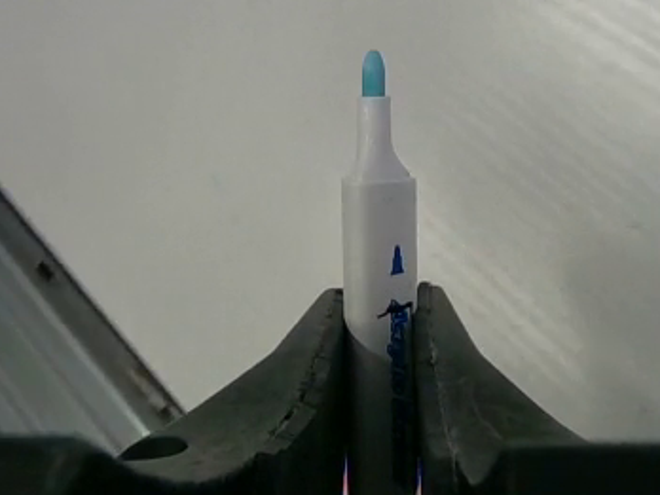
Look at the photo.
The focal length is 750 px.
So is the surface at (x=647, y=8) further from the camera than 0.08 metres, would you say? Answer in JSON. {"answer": true}
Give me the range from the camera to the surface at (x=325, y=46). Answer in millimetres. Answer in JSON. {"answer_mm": 247}
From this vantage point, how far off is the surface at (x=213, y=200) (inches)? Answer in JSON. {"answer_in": 10.7}
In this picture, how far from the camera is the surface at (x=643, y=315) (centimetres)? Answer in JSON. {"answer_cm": 19.0}
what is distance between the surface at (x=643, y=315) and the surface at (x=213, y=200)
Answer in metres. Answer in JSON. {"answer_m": 0.152}
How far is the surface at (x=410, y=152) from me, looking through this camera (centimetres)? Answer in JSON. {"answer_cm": 22.9}
